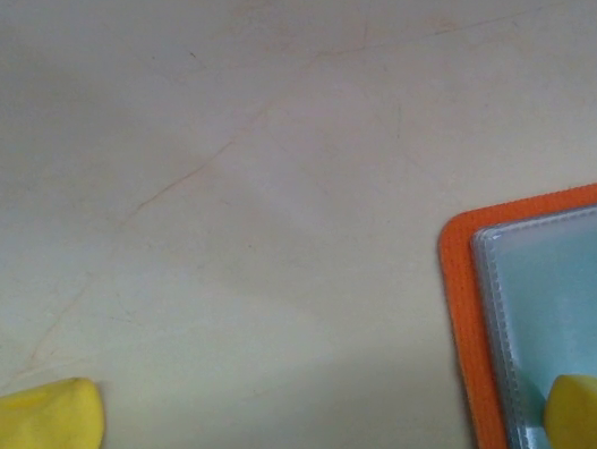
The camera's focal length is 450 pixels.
From the viewpoint of this photo, the surface at x=479, y=86 is 9.6cm away.
Taking depth into account, the surface at x=167, y=399 and the surface at x=537, y=185 are 9.3cm apart.
The distance separating the surface at x=479, y=86 and the surface at x=521, y=218 is roughly 3.0cm.
